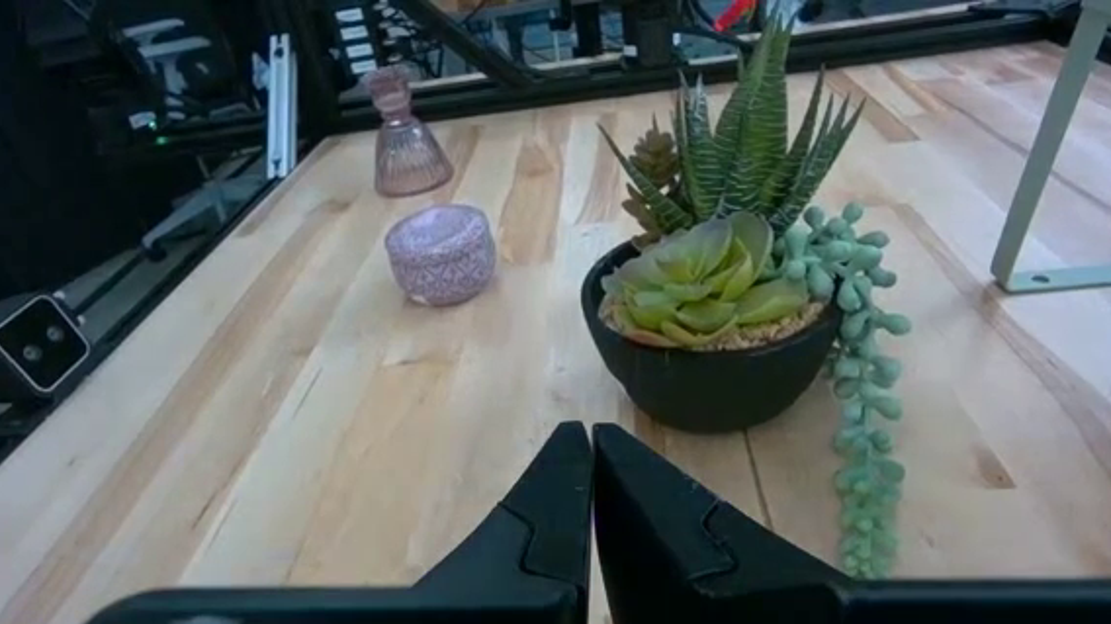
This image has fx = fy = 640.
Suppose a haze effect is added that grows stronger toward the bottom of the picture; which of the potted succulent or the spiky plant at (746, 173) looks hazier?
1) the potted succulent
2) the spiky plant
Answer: 1
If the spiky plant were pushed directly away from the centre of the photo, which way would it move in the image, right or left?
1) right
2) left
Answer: 1
